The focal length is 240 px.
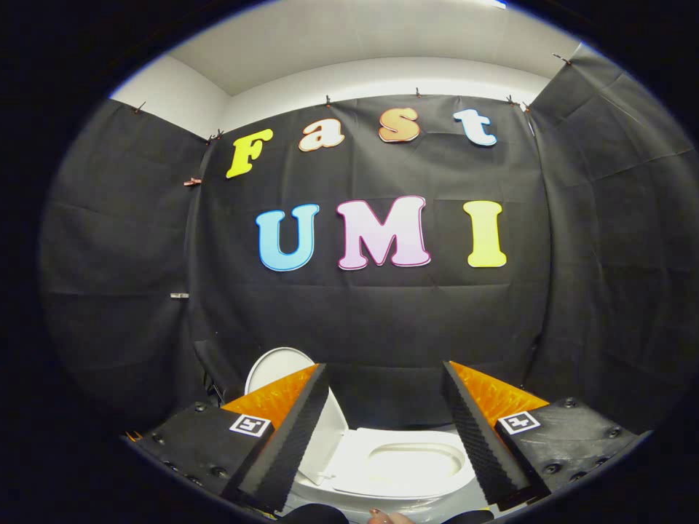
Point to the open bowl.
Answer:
(417,460)

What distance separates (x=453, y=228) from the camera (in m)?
0.883

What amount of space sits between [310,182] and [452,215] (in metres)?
0.677

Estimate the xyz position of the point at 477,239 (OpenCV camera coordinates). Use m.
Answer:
(0.505, -0.108, 0.851)

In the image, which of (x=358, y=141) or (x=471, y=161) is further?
(x=358, y=141)

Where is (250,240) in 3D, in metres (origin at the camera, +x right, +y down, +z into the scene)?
(-0.504, -0.126, 1.130)

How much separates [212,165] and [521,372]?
7.311 ft

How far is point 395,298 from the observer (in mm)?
907

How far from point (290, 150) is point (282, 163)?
101mm

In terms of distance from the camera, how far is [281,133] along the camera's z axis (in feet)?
3.931

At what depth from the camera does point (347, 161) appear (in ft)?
3.462

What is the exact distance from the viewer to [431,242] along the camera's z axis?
89.8 centimetres

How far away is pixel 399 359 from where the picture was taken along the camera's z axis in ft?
2.903

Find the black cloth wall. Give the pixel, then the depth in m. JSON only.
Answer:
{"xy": [381, 327], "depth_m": 0.915}

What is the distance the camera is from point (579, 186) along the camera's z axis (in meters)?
0.581

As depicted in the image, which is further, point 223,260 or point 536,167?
point 223,260

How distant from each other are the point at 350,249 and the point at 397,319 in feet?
1.235

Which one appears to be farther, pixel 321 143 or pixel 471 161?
pixel 321 143

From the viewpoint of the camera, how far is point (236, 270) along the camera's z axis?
1.133 m

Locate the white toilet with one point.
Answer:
(352,490)
